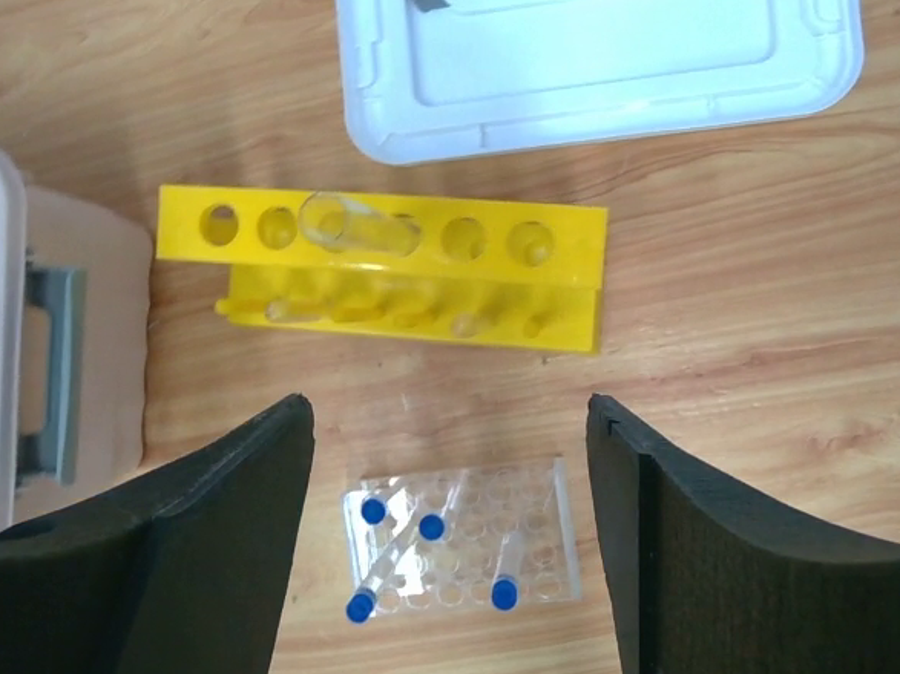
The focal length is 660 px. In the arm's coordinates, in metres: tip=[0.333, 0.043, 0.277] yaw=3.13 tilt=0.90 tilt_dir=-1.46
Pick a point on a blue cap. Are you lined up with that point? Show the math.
Blue cap: pixel (506, 587)
Spot straight below the gripper: (533, 364)
Offset right in the picture ≈ -0.008 m
Offset up in the picture ≈ -0.109 m
Picture right, in the arm's axes = (cos(yaw), sin(yaw)) = (cos(3.13), sin(3.13)) = (-1.000, 0.012)
Picture up, in the arm's axes = (-sin(yaw), cos(yaw)) = (-0.012, -1.000)
Move = offset right × picture right + offset up × picture up = -0.008 × (-1.000, 0.012) + (-0.109) × (-0.012, -1.000) = (0.009, 0.109) m
Goal = tip + move = (0.333, 0.043) + (0.009, 0.109) = (0.342, 0.152) m
Distance to move = √(0.009² + 0.109²) = 0.109 m
Lined up (within 0.02 m)? 0.109 ≥ 0.02, so no
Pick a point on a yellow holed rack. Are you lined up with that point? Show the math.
Yellow holed rack: pixel (465, 271)
Spot straight below the gripper: (533, 364)
Offset right in the picture ≈ -0.026 m
Offset up in the picture ≈ 0.048 m
Picture right, in the arm's axes = (cos(yaw), sin(yaw)) = (cos(3.13), sin(3.13)) = (-1.000, 0.012)
Picture up, in the arm's axes = (-sin(yaw), cos(yaw)) = (-0.012, -1.000)
Move = offset right × picture right + offset up × picture up = -0.026 × (-1.000, 0.012) + 0.048 × (-0.012, -1.000) = (0.025, -0.048) m
Goal = tip + move = (0.333, 0.043) + (0.025, -0.048) = (0.358, -0.005) m
Distance to move = √(0.025² + (-0.048)²) = 0.054 m
Lined up (within 0.02 m)? 0.054 ≥ 0.02, so no
